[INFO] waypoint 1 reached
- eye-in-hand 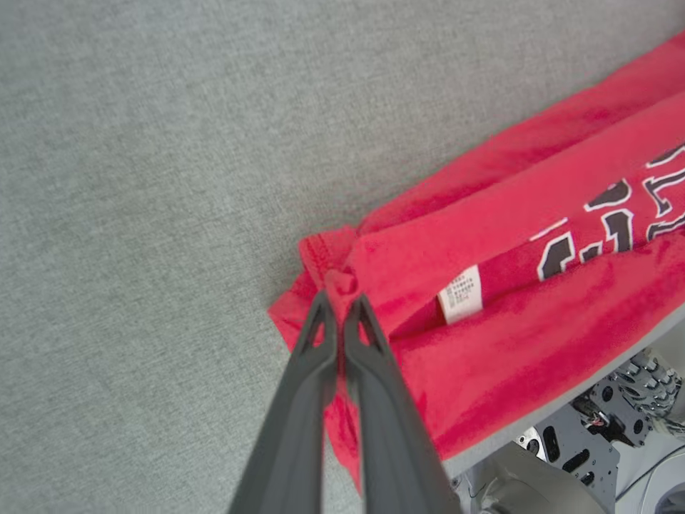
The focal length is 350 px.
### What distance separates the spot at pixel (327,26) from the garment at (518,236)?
12.2 cm

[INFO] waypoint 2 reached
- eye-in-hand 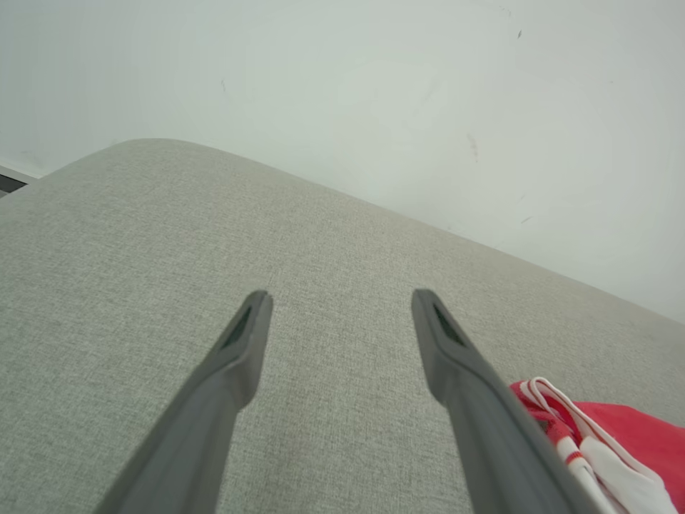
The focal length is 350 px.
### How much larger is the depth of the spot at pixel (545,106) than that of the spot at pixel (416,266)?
18.9 cm

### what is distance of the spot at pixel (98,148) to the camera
59.0 cm

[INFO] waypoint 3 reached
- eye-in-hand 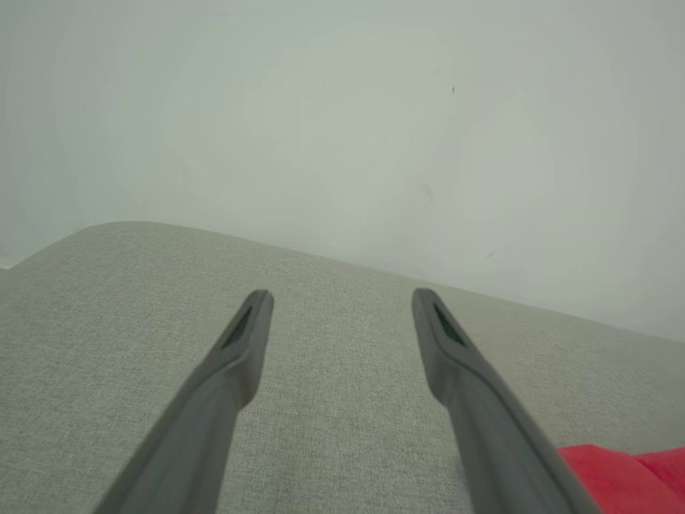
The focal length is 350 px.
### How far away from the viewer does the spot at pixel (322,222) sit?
58.8 cm

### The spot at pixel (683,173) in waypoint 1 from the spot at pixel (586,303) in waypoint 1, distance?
10.9 cm

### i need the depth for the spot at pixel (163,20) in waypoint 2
46.9 cm

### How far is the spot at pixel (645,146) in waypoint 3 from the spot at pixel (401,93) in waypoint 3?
40.1 cm

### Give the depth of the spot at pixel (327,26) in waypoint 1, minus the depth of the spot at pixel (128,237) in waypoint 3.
-25.1 cm

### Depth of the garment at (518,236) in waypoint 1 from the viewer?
15.9 cm

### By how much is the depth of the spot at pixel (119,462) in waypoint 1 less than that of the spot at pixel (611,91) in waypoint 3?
37.5 cm

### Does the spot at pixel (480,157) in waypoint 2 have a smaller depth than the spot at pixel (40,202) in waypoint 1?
no

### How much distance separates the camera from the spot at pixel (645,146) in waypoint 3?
55.0 cm

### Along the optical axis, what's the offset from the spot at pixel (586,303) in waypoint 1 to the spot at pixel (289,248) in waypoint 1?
-4.0 cm

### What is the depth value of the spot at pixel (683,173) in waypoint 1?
20.8 cm

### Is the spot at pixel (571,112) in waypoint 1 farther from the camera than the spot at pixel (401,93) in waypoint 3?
no

